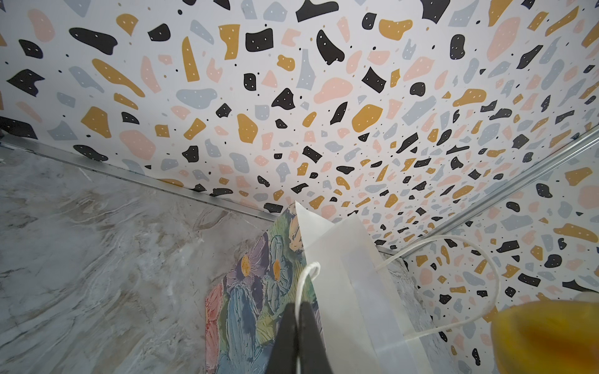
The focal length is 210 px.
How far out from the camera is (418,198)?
2.293ft

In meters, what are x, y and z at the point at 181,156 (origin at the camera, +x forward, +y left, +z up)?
(0.440, 0.241, 0.079)

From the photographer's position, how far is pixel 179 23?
0.953ft

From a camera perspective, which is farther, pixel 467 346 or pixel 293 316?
pixel 467 346

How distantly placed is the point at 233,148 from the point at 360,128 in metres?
0.284

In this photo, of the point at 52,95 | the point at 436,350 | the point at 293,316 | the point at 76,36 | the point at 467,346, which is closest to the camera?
the point at 293,316

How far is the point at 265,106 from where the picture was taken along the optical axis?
396 millimetres

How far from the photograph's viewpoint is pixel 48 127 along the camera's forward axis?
355 mm

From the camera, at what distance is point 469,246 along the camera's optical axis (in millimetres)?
771

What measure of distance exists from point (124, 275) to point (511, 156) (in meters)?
0.997

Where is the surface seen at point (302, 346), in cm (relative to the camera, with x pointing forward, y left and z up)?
(6.9, -0.2, -4.6)

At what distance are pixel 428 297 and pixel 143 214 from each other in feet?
3.226

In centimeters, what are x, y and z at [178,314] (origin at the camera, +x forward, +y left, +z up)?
(33.0, 18.5, -17.2)

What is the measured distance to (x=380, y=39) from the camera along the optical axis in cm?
35.3

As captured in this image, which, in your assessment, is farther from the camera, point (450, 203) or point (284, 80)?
point (450, 203)

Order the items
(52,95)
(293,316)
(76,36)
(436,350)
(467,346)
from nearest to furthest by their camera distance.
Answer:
1. (293,316)
2. (76,36)
3. (52,95)
4. (436,350)
5. (467,346)

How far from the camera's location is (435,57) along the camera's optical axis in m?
0.391

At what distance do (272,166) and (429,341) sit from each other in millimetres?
708

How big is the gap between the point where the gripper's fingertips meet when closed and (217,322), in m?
0.278

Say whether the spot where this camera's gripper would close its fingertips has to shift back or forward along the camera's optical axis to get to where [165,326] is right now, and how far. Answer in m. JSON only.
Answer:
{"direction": "forward", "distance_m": 0.217}

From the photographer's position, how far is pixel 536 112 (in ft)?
1.735

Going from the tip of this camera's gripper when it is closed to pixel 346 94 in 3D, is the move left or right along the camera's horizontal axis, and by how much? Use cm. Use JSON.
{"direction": "right", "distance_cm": 9.9}

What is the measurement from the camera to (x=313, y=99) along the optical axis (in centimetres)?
40.4

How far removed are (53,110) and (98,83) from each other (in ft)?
0.309

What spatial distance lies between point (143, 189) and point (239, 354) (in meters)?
0.348

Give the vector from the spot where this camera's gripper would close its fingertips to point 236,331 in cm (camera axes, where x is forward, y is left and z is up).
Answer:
(17.1, 7.4, -10.8)

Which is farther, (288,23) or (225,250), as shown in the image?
(225,250)
